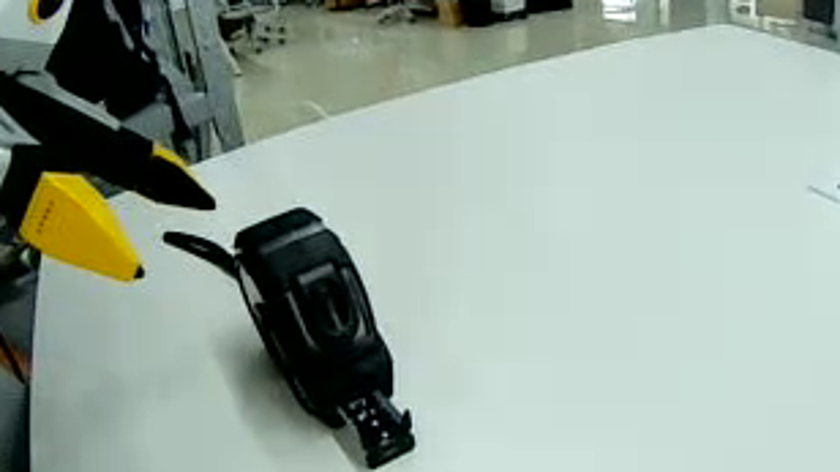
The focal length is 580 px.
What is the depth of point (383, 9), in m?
4.984
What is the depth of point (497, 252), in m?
0.364
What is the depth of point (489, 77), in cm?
69.3
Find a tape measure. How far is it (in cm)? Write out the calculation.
Position in the image: (317, 312)
Endpoints: (244, 230), (414, 436)
Span in the image = √((414 − 244)² + (436 − 230)²) = 267 px
Real span ≈ 11.8 cm
Distance from the camera = focal length × real span ÷ span in the image = 580 × 11.8 ÷ 267 = 25.6 cm
